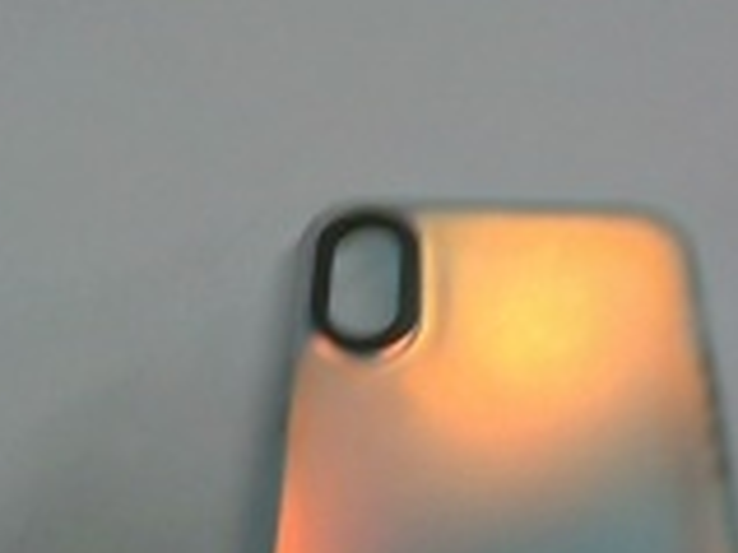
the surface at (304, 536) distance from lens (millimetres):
170
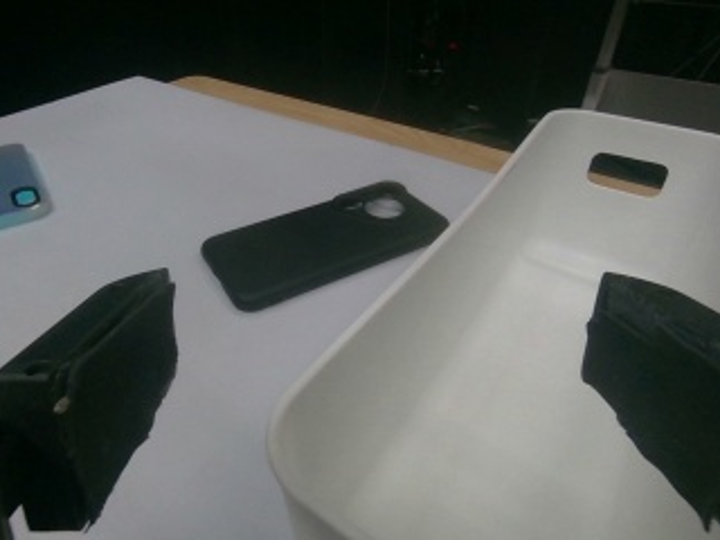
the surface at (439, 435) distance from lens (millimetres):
226
